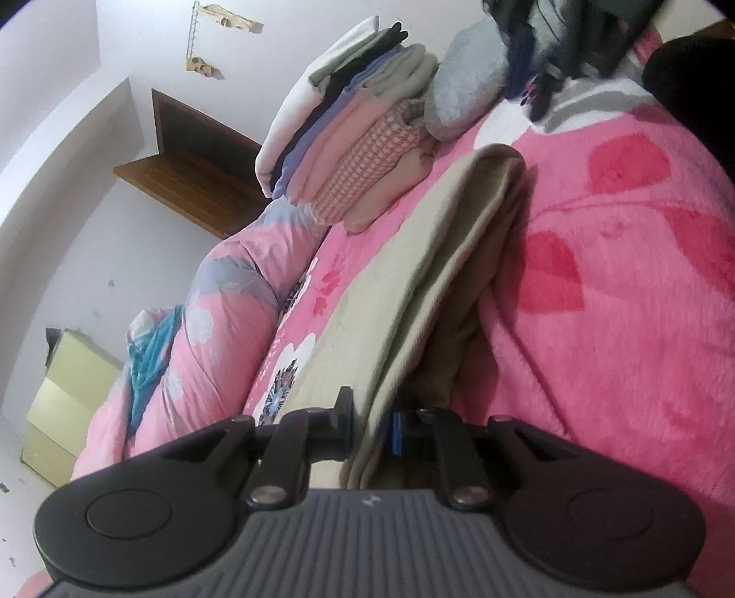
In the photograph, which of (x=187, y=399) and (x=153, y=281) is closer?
(x=187, y=399)

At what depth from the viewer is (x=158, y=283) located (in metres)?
2.302

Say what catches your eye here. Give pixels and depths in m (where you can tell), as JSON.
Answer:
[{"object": "pink blanket", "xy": [620, 299], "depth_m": 0.096}, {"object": "beige garment", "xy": [413, 276]}]

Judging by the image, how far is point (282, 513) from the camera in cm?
5.5

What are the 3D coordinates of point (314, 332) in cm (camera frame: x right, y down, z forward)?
(-8.4, 2.5, 51.6)

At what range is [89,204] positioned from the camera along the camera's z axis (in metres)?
2.057

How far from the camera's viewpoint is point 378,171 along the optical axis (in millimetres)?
456

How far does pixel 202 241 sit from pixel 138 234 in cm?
57.7

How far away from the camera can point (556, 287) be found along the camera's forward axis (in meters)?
0.126

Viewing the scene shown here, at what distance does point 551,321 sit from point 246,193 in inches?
109.53

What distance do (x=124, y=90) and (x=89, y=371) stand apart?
202.4cm

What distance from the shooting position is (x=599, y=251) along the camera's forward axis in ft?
0.369

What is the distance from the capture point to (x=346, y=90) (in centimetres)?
32.5

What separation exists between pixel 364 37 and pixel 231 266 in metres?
0.648

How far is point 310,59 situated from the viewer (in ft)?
3.994

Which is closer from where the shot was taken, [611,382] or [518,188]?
[611,382]

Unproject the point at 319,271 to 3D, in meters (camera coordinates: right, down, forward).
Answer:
(-0.113, -0.099, 0.758)

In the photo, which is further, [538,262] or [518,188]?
[518,188]
